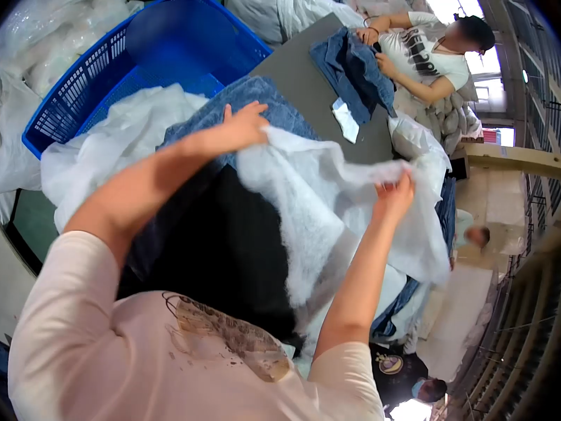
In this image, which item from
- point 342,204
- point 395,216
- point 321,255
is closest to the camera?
point 395,216

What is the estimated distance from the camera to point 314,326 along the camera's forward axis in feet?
1.681

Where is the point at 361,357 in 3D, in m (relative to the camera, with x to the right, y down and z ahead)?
(0.136, 0.238, 0.272)

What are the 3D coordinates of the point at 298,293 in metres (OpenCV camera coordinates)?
(0.041, 0.181, 0.443)

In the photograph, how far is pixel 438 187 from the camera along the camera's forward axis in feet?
2.470

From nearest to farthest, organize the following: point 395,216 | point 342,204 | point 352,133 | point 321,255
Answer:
point 395,216 → point 321,255 → point 342,204 → point 352,133

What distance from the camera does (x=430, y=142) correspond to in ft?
2.584

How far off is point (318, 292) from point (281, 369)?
0.284 meters

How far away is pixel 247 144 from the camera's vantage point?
339 millimetres

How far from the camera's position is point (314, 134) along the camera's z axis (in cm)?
50.9

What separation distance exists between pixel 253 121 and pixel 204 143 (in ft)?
0.351

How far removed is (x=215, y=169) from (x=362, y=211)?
1.282 feet

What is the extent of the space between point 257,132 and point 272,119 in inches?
4.50

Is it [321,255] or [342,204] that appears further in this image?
[342,204]

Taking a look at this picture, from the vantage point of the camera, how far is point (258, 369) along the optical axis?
0.209m

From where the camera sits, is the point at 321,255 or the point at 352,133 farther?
the point at 352,133

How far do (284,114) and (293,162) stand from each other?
12.2cm

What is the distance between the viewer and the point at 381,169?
0.414 m

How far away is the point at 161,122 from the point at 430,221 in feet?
3.350

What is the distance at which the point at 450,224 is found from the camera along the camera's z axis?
2.782 feet

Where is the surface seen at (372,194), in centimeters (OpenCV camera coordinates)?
(23.0, -4.2, 50.4)

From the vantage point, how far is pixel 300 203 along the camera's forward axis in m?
0.443
